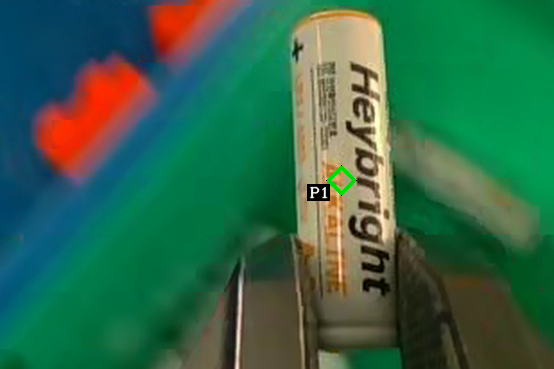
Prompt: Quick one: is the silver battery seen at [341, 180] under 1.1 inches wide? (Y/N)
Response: Y

